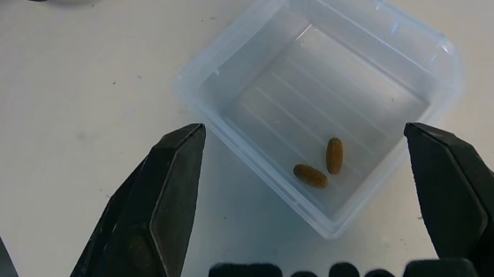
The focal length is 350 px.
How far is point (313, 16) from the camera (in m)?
0.21
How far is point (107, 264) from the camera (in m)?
0.07
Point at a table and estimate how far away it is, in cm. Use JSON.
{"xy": [106, 36], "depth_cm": 23.9}
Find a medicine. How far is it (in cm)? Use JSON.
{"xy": [335, 156], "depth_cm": 17.5}
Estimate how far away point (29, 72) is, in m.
0.24
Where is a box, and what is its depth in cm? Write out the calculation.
Location: (323, 94)
Opposite edges: (249, 165), (398, 9)
Span in pixels = sqrt((398 - 249)^2 + (165 - 9)^2) = 216 px
True span: about 11.1 cm
Depth = focal length * true span / span in pixels = 350 * 11.1 / 216 = 18.0 cm
